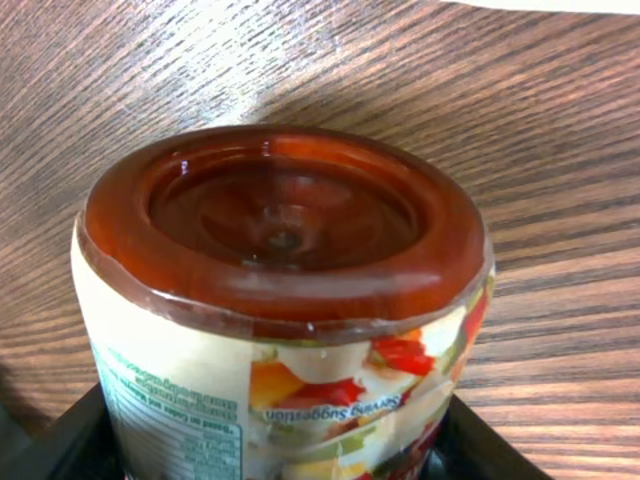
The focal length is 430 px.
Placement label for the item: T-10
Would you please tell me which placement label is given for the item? The placement label given for the item is T-10.
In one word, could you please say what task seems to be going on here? Grasping
I want to know how far the spot at pixel 434,135 is from the camera. ~9.4 cm.
Distance of the jar seen at 279,348 from the lens? ~4.8 cm.
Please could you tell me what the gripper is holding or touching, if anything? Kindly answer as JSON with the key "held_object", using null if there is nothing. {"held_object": "jar"}
depth of the spot at pixel 104,94 ~11.1 cm.
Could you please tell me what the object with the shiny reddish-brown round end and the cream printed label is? It is a jar of reddish-brown sauce, seen with its base facing the camera.
camera to the spot at pixel 282,23 distance pls ~9.1 cm.
